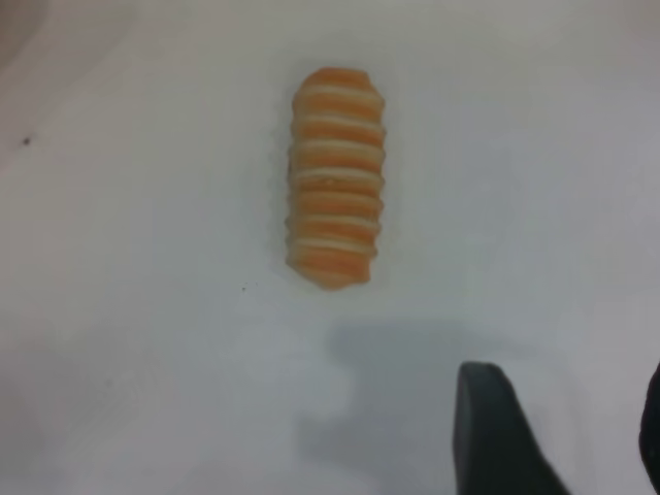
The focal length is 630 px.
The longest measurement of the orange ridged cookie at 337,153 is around 14.5 cm.
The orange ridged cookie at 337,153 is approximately 6.0 cm in width.
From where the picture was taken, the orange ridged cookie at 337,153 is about 39.8 cm away.
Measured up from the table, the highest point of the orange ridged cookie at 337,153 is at 4.2 cm.
